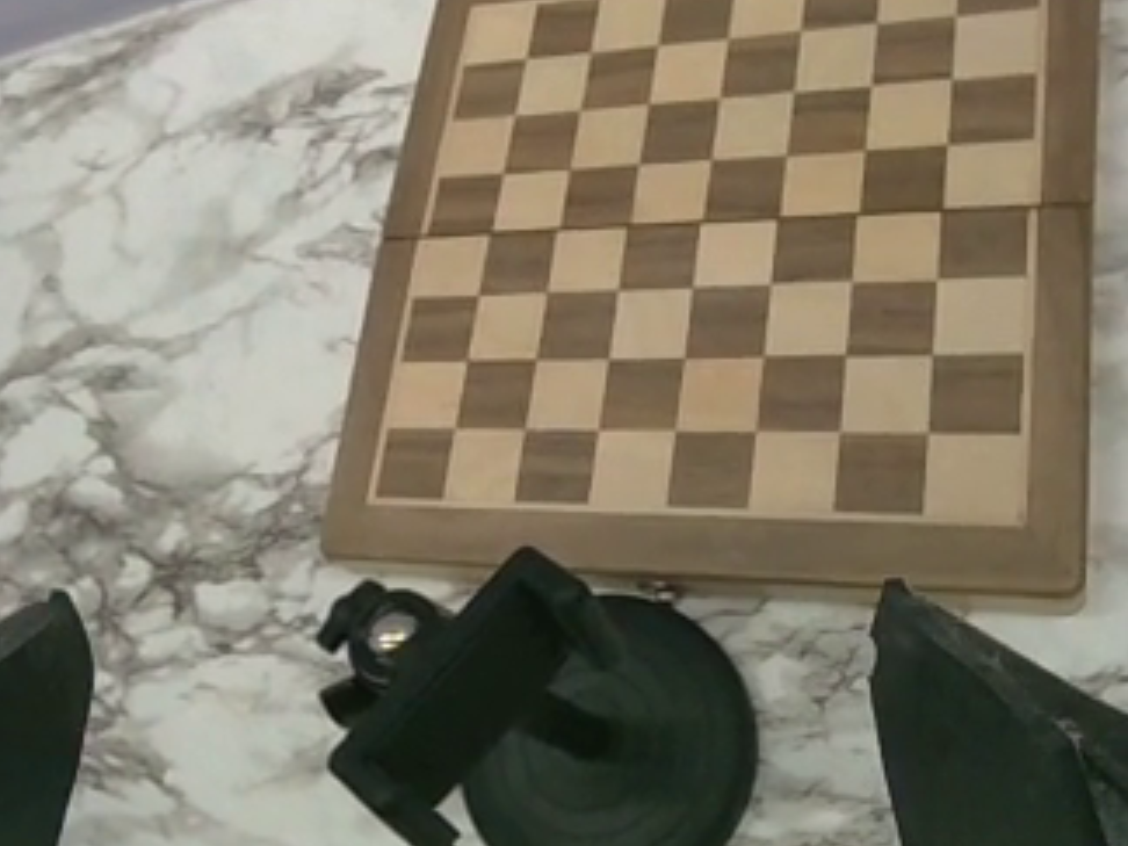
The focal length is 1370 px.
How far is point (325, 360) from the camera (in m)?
0.619
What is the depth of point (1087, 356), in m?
0.466
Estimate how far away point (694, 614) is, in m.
0.511
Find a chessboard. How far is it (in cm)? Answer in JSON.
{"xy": [725, 294], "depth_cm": 52.6}
